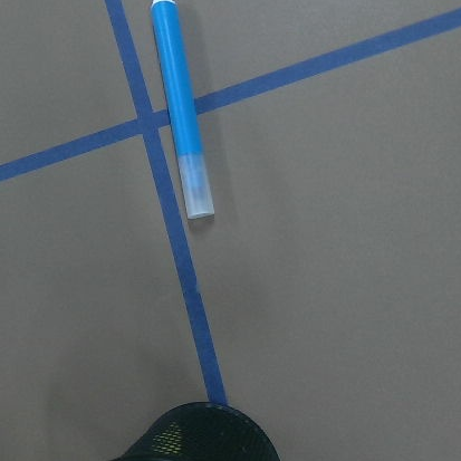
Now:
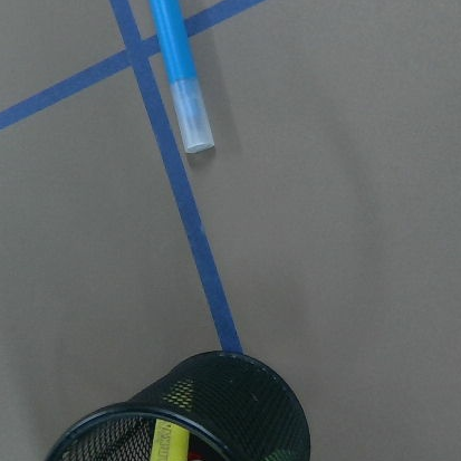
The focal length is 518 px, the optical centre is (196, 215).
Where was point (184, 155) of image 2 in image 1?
[185, 219]
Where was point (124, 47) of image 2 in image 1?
[136, 116]
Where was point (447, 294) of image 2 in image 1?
[409, 362]
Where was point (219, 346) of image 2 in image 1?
[206, 397]
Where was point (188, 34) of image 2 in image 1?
[197, 112]
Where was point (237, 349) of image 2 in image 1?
[222, 401]
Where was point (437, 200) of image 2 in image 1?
[405, 279]
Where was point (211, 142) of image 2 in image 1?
[212, 211]
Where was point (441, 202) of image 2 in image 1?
[408, 282]
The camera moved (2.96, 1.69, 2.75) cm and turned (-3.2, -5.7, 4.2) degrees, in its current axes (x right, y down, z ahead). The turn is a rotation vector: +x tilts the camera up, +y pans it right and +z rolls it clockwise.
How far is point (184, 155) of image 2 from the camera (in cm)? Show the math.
Same point in image 1: (185, 219)
Lens distortion: small
With the camera's turn undone = (185, 219) rotated by (3.2, 5.7, -4.2) degrees = (236, 189)
Shift in x = 236 − 184 = 52 px
Pixels from centre = 236 − 196 = 40 px
Depth = (focal length × move right − pixels from centre × move ahead) ÷ shift = (518 × 2.96 − 40 × 2.75) ÷ 52 = (1533.28 − 110) ÷ 52 = 1423.28 ÷ 52 = 27.4 cm
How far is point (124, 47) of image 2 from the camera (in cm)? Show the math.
Same point in image 1: (136, 116)
Lens distortion: small
With the camera's turn undone = (136, 116) rotated by (3.2, 5.7, -4.2) degrees = (179, 89)
Shift in x = 179 − 124 = 55 px
Pixels from centre = 179 − 196 = -17 px
Depth = (focal length × move right − pixels from centre × move ahead) ÷ shift = (518 × 2.96 − (-17) × 2.75) ÷ 55 = (1533.28 − (-46.75)) ÷ 55 = 1580.03 ÷ 55 = 28.7 cm
